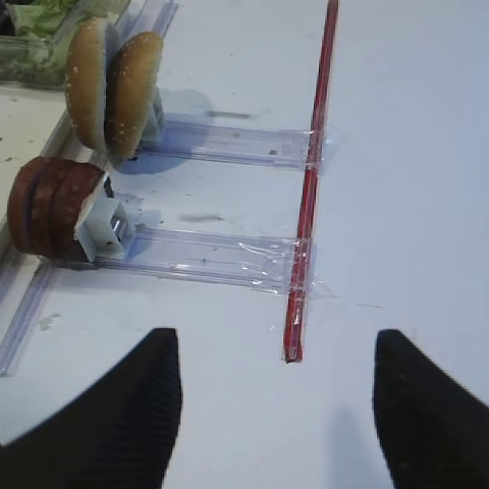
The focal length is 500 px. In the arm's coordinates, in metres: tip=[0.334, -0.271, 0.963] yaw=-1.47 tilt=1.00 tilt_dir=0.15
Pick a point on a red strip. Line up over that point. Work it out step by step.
Red strip: at (293, 326)
Going straight down, the gripper lands at: (298, 482)
Error right in the image ≈ 0.000 m
Error up in the image ≈ 0.086 m
Image right, in the arm's axes = (cos(yaw), sin(yaw)) = (cos(-1.47), sin(-1.47)) = (0.101, -0.995)
Image up, in the arm's axes = (-sin(yaw), cos(yaw)) = (0.995, 0.101)
Move = error right · image right + error up · image up = 0.000 · (0.101, -0.995) + 0.086 · (0.995, 0.101) = (0.086, 0.009) m
Goal = tip + move = (0.334, -0.271) + (0.086, 0.009) = (0.420, -0.262) m
Distance to move = √(0.086² + 0.009²) = 0.086 m
Lined up to begin with (within 0.02 m)? 0.086 ≥ 0.02, so no
